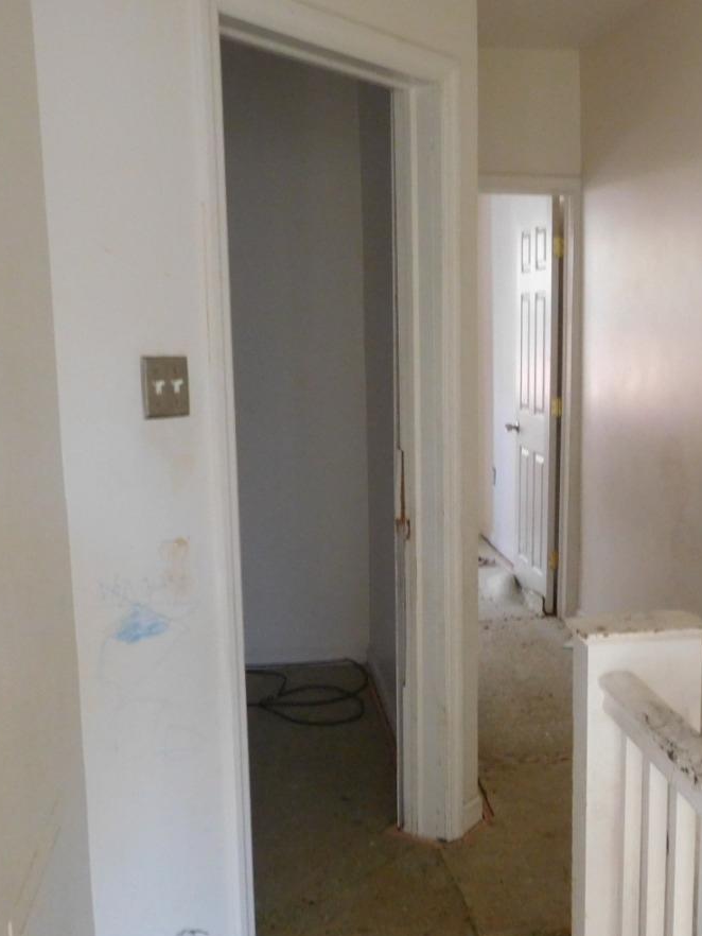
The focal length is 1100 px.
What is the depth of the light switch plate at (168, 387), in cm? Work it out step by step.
Edges: (164, 355), (164, 419)
True span ≈ 12.4 cm
Apparent span = 419 − 355 = 64 px
Depth = focal length × true span / apparent span = 1100 × 12.4 / 64 = 213.1 cm
